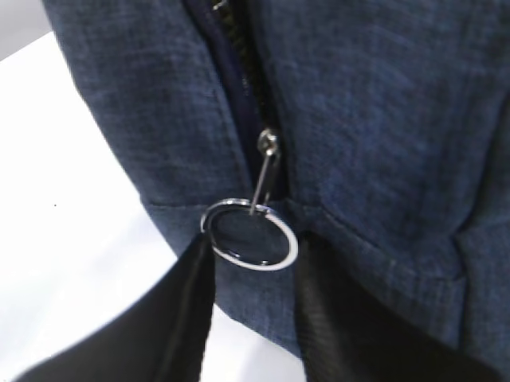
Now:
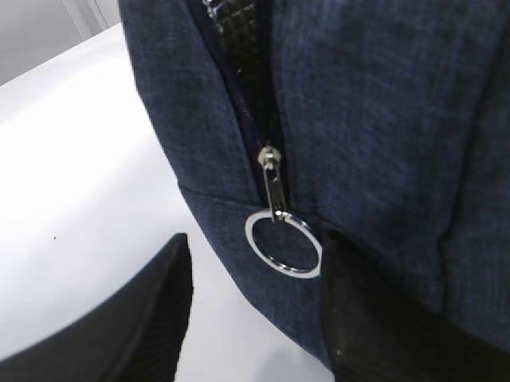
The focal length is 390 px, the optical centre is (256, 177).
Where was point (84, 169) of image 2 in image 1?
[80, 132]
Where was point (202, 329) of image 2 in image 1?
hidden
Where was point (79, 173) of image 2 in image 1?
[74, 136]
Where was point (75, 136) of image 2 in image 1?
[68, 103]
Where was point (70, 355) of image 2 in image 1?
on the gripper
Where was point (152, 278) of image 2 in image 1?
on the gripper
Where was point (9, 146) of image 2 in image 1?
[2, 116]
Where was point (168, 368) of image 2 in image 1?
on the gripper
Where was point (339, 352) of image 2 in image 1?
on the gripper
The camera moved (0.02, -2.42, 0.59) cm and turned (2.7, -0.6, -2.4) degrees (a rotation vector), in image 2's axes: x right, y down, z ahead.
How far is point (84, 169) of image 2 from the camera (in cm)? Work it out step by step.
Same point in image 1: (80, 132)
Lens distortion: small
With the camera's turn undone = (80, 132) rotated by (-2.7, 0.6, 2.4) degrees = (87, 144)
Shift in y = 144 - 169 = -25 px
Pixels from centre = 144 - 177 = -33 px
Depth = (focal length * move down - pixels from centre * move ahead) / shift = (390 * (-2.42) - (-33) * 0.59) / (-25) = (-943.8 - (-19.47)) / (-25) = -924.33 / (-25) = 37.0 cm
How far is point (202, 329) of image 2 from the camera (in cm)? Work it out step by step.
Same point in image 1: hidden, so can't triangulate
Estimated depth ~ 21.3 cm
